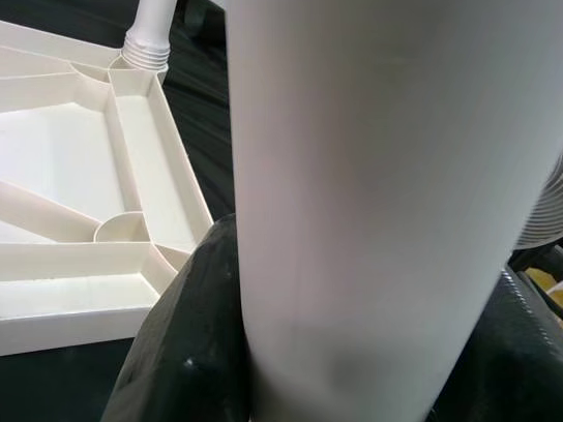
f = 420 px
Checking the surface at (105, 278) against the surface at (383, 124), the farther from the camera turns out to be the surface at (105, 278).
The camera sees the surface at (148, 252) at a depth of 29 cm.
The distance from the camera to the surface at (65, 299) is 25 cm.
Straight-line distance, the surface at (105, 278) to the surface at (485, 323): 26 cm.
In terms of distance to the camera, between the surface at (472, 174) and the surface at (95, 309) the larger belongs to the surface at (95, 309).
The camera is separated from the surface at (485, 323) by 6 cm.
